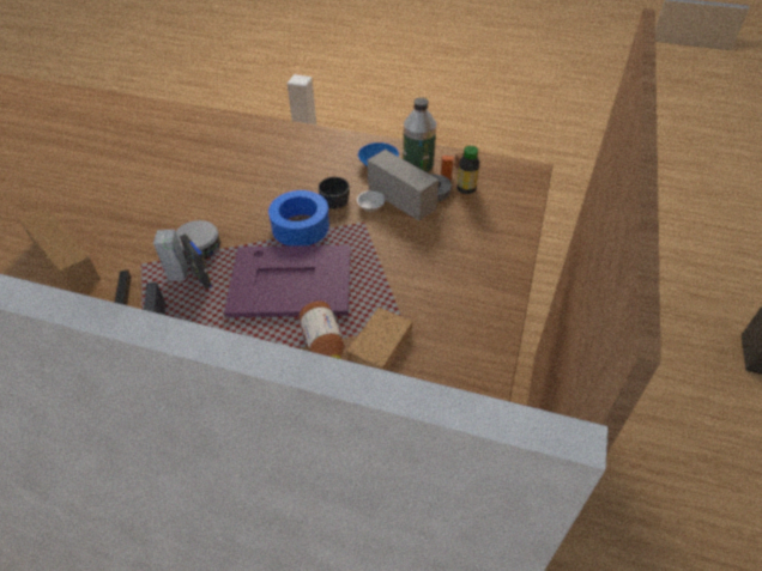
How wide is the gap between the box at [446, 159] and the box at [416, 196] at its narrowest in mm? ~82 mm.
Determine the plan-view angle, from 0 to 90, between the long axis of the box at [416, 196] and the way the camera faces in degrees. ~45 deg.
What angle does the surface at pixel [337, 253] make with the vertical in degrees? ~90 deg.
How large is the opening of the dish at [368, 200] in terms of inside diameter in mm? ~54 mm.
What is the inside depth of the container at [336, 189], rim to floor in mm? ~31 mm.
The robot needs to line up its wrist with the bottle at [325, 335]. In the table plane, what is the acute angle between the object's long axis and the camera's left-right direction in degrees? ~71 deg.
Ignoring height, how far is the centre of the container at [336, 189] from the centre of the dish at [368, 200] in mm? ~79 mm.
